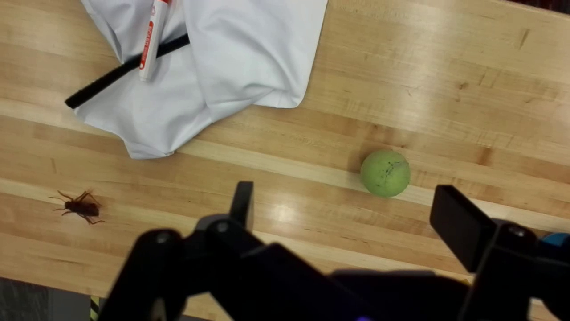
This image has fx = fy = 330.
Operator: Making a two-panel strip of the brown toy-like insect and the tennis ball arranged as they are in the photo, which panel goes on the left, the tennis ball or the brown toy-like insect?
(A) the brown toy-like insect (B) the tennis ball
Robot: A
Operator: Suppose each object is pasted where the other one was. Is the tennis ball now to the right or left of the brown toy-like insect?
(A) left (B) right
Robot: A
